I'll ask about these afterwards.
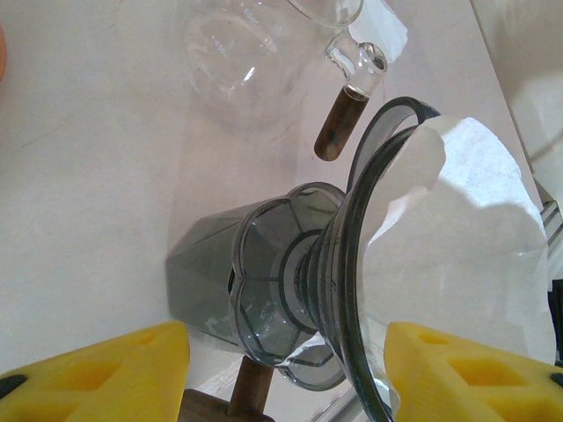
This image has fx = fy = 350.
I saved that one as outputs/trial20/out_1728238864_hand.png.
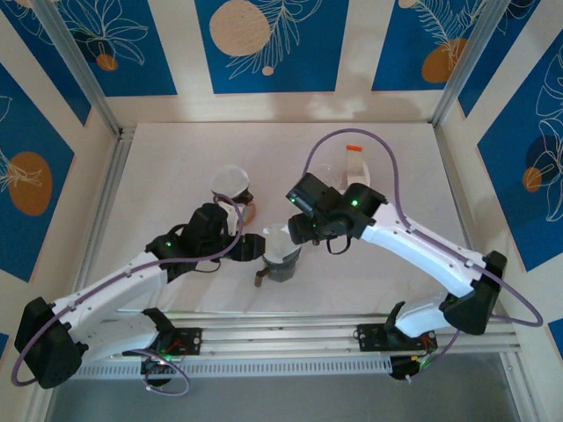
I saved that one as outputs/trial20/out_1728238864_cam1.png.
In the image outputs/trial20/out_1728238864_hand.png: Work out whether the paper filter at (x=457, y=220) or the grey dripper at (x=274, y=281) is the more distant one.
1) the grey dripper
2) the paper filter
1
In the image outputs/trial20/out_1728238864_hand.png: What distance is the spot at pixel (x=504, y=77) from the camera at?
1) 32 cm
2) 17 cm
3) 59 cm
3
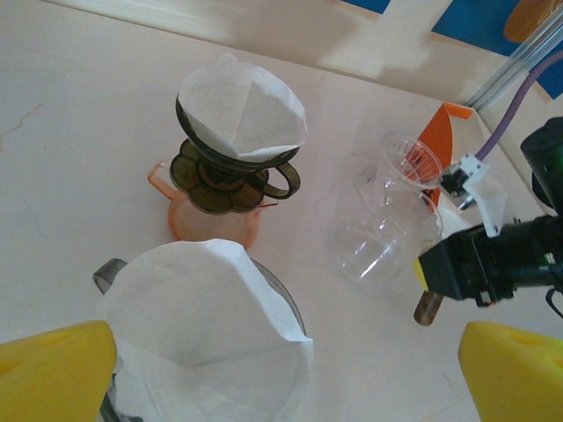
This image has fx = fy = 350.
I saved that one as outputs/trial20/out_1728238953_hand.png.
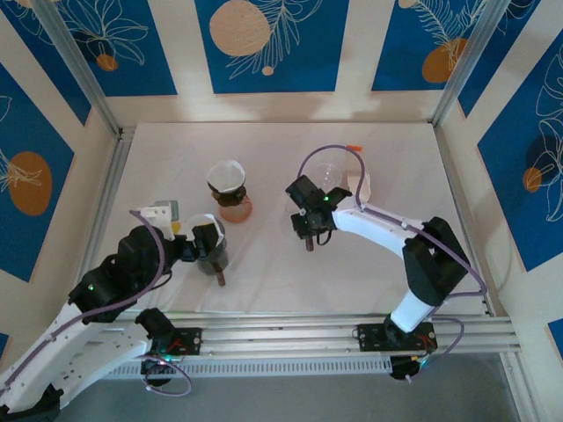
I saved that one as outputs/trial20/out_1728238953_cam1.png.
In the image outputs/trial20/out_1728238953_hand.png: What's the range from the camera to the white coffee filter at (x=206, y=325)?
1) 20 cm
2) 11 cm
1
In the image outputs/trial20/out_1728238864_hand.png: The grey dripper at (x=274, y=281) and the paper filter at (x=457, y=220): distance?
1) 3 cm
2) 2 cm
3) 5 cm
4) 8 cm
4
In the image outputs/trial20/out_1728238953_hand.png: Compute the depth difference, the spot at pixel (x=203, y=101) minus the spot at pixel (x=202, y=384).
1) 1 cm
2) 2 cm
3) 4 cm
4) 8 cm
4
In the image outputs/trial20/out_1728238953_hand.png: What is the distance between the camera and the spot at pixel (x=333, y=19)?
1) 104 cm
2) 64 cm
2
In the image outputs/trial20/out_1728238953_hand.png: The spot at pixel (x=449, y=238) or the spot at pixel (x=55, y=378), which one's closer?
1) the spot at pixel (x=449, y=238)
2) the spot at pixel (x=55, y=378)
2
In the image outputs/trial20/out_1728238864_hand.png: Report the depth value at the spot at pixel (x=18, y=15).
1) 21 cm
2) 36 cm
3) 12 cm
1
